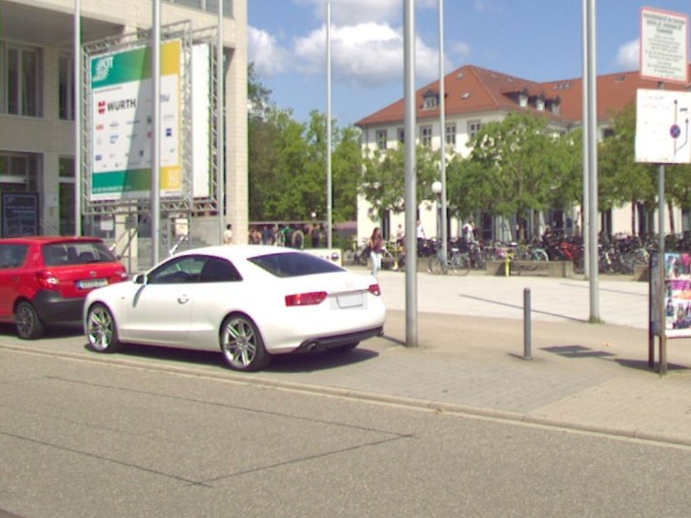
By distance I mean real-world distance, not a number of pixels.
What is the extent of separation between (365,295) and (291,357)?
4.46ft

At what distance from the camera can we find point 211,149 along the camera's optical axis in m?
17.8

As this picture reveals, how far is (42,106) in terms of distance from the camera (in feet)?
122

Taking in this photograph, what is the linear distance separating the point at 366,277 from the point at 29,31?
27.8 meters

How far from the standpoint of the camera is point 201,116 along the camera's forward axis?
59.2 ft

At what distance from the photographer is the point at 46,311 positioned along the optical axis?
13.5 metres

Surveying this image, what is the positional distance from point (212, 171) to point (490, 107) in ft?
190

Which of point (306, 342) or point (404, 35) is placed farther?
point (404, 35)

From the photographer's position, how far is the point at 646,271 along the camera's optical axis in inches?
1067

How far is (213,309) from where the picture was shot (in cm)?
1058

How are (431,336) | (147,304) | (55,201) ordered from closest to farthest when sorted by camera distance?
(147,304) → (431,336) → (55,201)

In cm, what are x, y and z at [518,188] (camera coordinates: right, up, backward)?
(775, 304, -3952)

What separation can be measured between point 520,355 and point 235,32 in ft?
96.5

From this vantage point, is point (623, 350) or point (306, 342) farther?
point (623, 350)

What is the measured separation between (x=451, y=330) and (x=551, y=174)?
2463cm

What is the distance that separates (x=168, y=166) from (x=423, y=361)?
8904mm

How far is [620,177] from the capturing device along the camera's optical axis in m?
30.1

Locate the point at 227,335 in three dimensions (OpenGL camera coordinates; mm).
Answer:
(-1332, -841, -10449)

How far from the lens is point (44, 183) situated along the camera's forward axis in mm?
37165

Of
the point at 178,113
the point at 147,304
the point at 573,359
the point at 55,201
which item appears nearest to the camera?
the point at 573,359

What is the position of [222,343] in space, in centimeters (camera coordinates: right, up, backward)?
(-140, -95, -1060)

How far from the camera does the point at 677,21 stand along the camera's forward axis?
9562 mm
